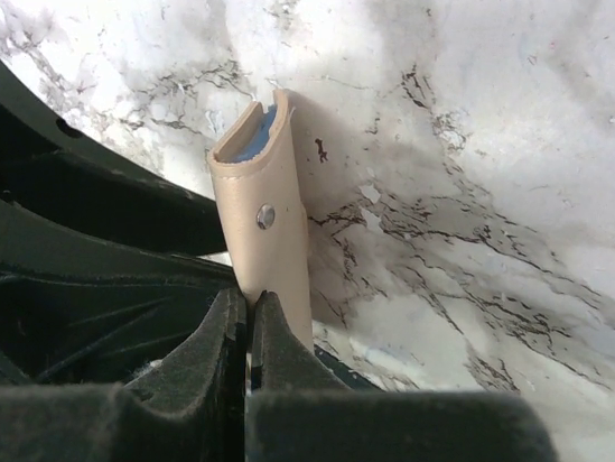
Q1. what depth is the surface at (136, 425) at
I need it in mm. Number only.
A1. 36

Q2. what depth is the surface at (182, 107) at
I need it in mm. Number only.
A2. 244

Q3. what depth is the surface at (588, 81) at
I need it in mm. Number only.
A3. 121

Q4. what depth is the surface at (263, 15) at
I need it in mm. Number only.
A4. 186

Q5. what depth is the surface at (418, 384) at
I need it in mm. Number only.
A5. 191

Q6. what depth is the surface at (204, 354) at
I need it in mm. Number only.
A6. 90

